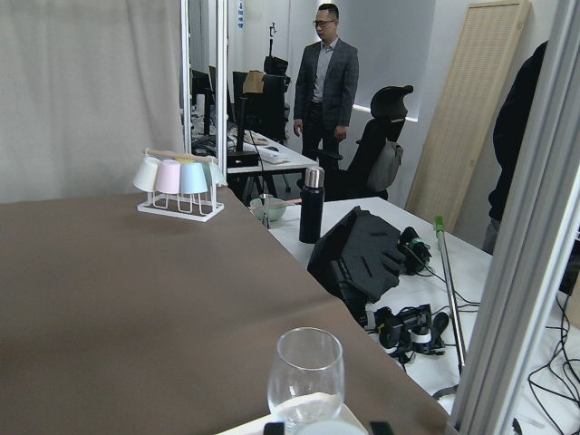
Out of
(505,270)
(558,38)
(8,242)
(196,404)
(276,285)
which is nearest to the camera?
(558,38)

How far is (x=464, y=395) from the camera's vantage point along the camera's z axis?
21.38 inches

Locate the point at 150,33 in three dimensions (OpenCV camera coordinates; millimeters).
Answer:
(-499, -652, 1490)

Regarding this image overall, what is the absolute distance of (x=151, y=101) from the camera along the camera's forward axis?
157.5 cm

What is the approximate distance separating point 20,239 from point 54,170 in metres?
0.47

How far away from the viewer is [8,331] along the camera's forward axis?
759 mm

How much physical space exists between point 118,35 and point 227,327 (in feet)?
3.91

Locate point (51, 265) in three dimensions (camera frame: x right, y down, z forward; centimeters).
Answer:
(-57.6, 11.7, 100.4)

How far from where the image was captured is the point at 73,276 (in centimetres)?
95.5

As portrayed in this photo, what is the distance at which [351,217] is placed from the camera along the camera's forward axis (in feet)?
3.68

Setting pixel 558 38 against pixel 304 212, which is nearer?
pixel 558 38

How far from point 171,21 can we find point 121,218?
73.7 centimetres

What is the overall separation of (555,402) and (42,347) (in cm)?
92.7

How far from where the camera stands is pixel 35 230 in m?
1.21

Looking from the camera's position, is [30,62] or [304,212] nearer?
[304,212]

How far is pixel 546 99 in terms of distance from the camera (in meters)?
0.40

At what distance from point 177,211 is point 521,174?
3.632 feet

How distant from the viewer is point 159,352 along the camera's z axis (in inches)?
28.33

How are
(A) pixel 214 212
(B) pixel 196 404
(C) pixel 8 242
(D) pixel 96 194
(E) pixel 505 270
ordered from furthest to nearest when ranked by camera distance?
1. (D) pixel 96 194
2. (A) pixel 214 212
3. (C) pixel 8 242
4. (B) pixel 196 404
5. (E) pixel 505 270

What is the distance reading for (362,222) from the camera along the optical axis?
104.7cm

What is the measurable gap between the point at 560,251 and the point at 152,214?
1.17m

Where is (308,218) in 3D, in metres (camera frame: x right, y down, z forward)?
(0.055, 0.008, 1.313)
